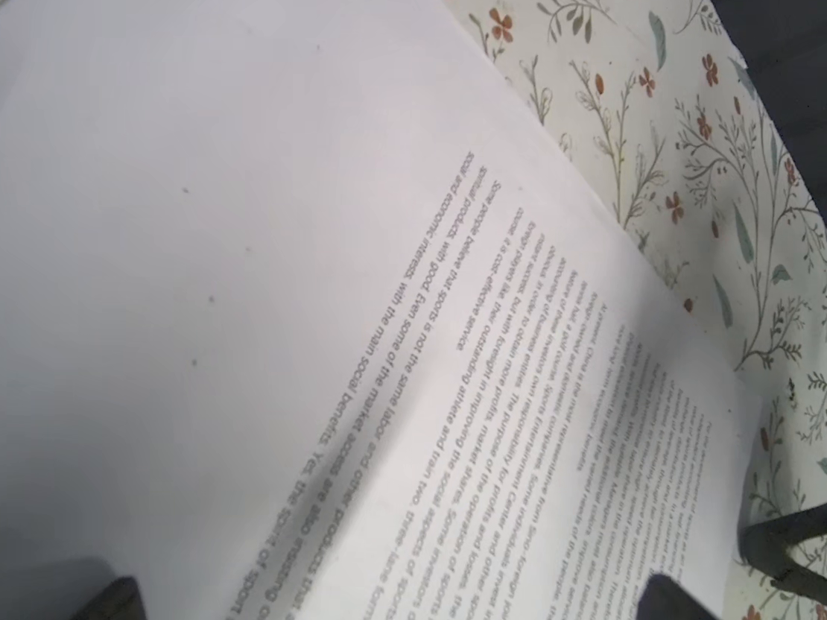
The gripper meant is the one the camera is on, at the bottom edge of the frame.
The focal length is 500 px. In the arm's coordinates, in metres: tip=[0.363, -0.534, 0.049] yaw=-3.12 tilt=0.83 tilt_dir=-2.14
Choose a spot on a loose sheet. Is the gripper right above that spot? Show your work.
Loose sheet: pixel (214, 259)
Going straight down, the gripper lands at: (319, 571)
Offset right in the image ~ -0.030 m
Offset up in the image ~ 0.067 m
Image right, in the arm's axes = (cos(yaw), sin(yaw)) = (cos(-3.12), sin(-3.12)) = (-1.000, -0.022)
Image up, in the arm's axes = (-sin(yaw), cos(yaw)) = (0.022, -1.000)
Move = offset right * image right + offset up * image up = -0.030 * (-1.000, -0.022) + 0.067 * (0.022, -1.000) = (0.031, -0.066) m
Goal = tip + move = (0.363, -0.534) + (0.031, -0.066) = (0.394, -0.600) m
Distance to move = sqrt(0.031**2 + (-0.066)**2) = 0.073 m
Lined up (within 0.02 m)? 0.073 >= 0.02, so no
